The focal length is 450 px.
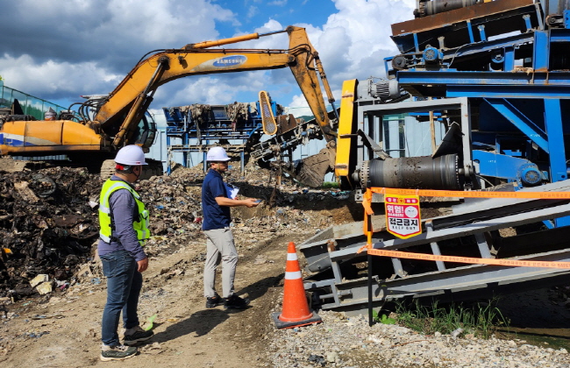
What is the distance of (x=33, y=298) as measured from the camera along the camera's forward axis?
221 inches

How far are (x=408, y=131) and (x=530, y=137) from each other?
10666 millimetres

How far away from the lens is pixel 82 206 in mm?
8734

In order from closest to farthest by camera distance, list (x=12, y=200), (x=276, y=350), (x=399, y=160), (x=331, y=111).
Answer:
(x=276, y=350) → (x=399, y=160) → (x=12, y=200) → (x=331, y=111)

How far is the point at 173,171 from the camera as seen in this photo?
59.3 feet

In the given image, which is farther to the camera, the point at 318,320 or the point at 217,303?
the point at 217,303

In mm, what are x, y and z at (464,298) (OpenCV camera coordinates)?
(1576, 1006, 3965)

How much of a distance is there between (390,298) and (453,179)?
4.18 feet

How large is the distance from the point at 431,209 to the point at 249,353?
2.03 metres

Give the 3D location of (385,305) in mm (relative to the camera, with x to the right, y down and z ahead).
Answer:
(940, 1137, 4223)

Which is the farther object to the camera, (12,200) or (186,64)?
(186,64)

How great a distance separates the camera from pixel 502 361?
322 cm

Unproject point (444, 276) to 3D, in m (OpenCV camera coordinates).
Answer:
(1.32, 0.77, 3.75)

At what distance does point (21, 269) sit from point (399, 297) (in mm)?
5119

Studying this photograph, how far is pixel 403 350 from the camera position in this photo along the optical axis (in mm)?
3424

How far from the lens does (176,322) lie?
4.35 meters

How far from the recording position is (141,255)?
341cm

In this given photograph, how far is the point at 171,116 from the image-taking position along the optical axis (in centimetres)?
1745

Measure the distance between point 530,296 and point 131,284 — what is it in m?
4.49

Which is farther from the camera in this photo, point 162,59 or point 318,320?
point 162,59

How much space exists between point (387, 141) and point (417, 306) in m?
13.3

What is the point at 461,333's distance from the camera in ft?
12.2

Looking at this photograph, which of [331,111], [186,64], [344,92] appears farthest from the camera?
[331,111]
